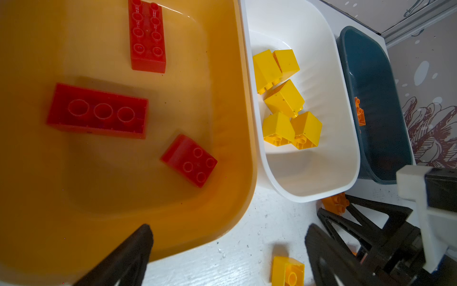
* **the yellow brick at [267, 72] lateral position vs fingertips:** Right by 5.2 centimeters.
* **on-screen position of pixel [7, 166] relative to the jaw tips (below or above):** Above.
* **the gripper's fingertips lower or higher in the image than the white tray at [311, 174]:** Lower.
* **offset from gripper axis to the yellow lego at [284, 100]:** Right by 7.7 centimeters; up by 3.5 centimeters.
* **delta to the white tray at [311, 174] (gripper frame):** Right by 12.9 centimeters; down by 6.7 centimeters; forward by 13.4 centimeters.
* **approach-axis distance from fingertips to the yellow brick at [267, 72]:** 16.1 centimeters.
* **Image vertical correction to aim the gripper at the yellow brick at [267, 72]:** Up.
